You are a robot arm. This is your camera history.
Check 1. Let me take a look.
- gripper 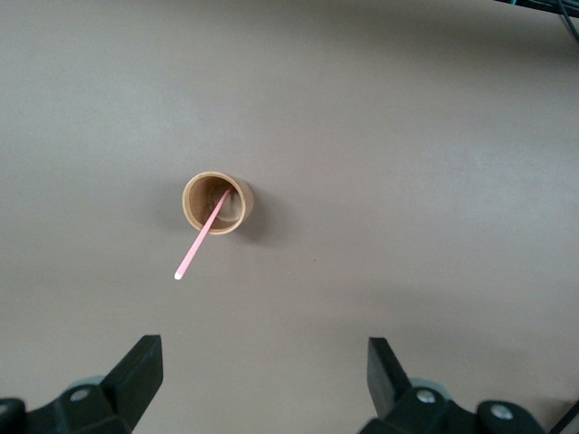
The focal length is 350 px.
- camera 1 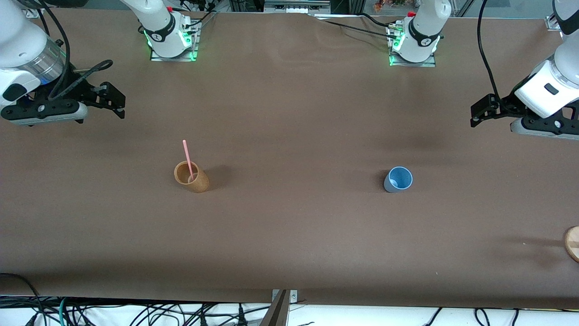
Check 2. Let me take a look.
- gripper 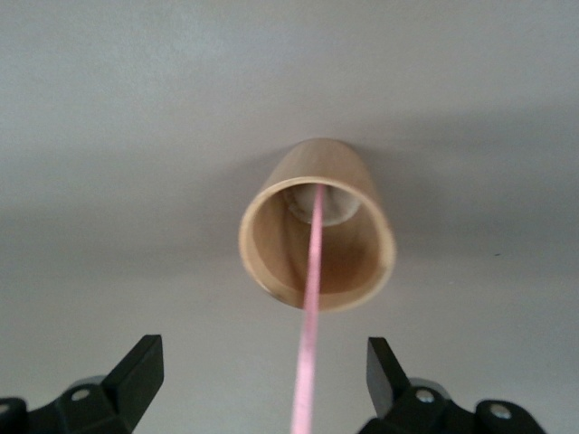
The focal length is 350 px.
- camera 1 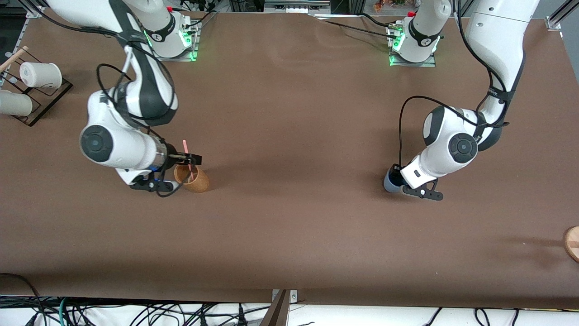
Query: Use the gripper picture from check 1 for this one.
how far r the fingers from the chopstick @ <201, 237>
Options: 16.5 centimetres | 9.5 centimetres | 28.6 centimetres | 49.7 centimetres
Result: 28.6 centimetres
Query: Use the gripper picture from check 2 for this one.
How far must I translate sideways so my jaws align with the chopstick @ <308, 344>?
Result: 1.9 centimetres to the right
